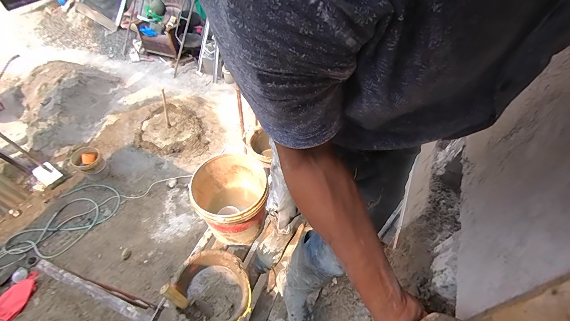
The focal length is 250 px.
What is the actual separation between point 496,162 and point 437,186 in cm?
29.3

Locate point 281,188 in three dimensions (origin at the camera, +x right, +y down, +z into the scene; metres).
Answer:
(-0.009, 0.073, 0.646)

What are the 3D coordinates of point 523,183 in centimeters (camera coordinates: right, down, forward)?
(35.9, 3.4, 37.5)

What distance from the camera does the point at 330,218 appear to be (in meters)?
0.32

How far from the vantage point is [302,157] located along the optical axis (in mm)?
308

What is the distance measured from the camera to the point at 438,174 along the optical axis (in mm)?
754

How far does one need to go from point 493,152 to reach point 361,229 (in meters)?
0.35

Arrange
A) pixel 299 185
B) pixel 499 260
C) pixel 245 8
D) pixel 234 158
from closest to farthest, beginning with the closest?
pixel 245 8, pixel 299 185, pixel 499 260, pixel 234 158

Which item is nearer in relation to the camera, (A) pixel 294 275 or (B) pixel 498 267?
(B) pixel 498 267

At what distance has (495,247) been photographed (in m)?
0.37

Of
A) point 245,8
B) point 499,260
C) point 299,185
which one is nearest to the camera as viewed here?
point 245,8

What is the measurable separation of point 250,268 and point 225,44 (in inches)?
44.73

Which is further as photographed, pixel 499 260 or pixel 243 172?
pixel 243 172

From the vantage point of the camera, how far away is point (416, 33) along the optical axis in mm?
155

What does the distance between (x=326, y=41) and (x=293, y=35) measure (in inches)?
0.73

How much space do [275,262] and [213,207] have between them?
397 mm

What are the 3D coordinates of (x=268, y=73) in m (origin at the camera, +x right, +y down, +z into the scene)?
(-0.011, -0.059, 0.169)

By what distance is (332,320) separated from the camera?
247.9cm

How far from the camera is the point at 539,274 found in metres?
0.29

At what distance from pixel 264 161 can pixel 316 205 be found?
101.2 cm

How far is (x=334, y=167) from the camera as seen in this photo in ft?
1.09

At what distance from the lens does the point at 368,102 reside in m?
0.19

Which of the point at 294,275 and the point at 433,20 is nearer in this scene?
the point at 433,20
